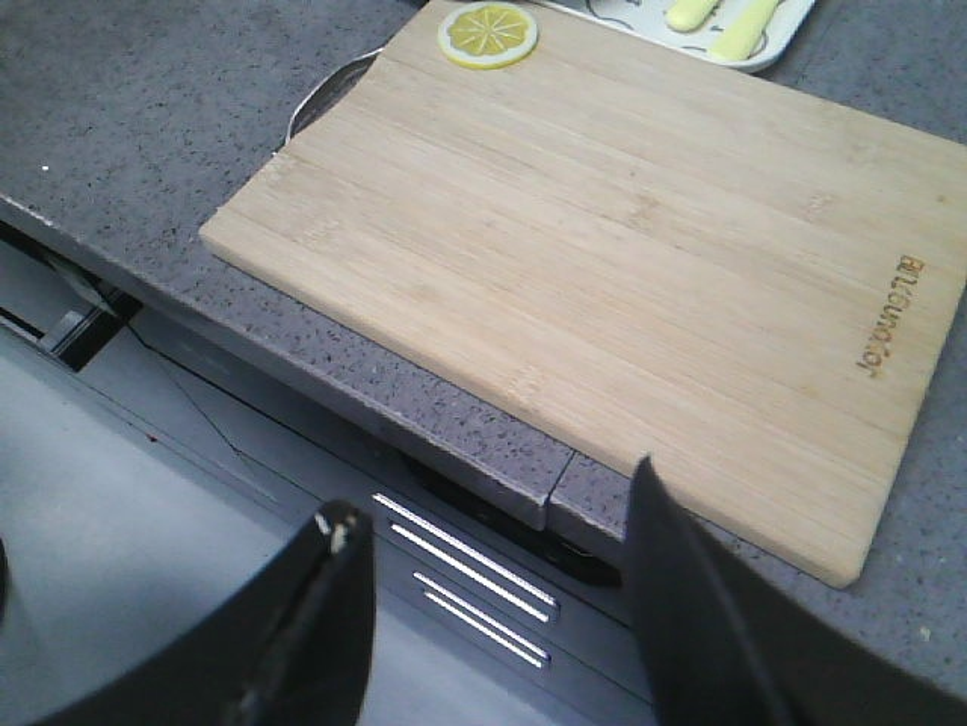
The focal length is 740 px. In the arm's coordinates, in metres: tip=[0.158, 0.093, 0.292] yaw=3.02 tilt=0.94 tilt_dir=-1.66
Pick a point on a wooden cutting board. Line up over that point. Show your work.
Wooden cutting board: at (683, 260)
Where the gripper would land: (519, 708)
Gap right in the picture ≈ 0.084 m
Gap up in the picture ≈ 0.188 m
Picture right, in the arm's axes = (cos(yaw), sin(yaw)) = (cos(3.02), sin(3.02)) = (-0.993, 0.121)
Picture up, in the arm's axes = (-sin(yaw), cos(yaw)) = (-0.121, -0.993)
Move = gap right × picture right + gap up × picture up = 0.084 × (-0.993, 0.121) + 0.188 × (-0.121, -0.993) = (-0.106, -0.177) m
Goal = tip + move = (0.158, 0.093) + (-0.106, -0.177) = (0.052, -0.084) m
Distance to move = √((-0.106)² + (-0.177)²) = 0.206 m
Lined up before moving (within 0.02 m)? 0.206 ≥ 0.02, so no
